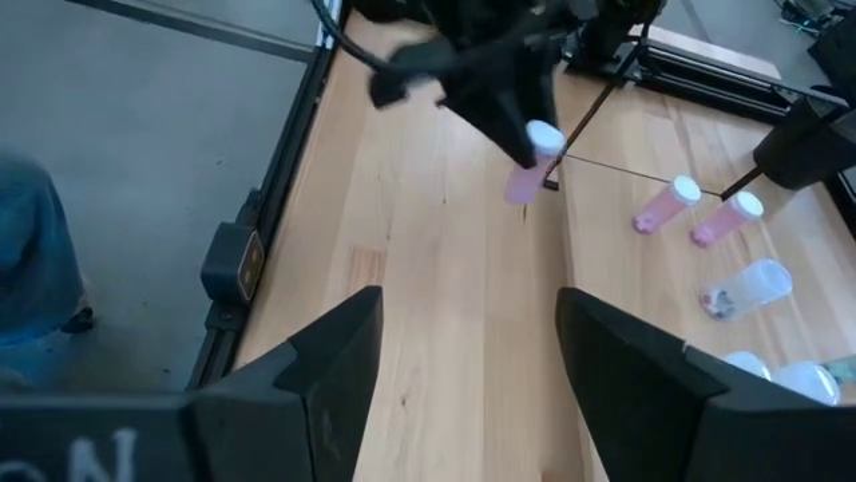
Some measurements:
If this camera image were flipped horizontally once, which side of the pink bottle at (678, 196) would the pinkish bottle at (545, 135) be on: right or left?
Right
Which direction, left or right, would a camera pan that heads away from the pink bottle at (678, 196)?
Left
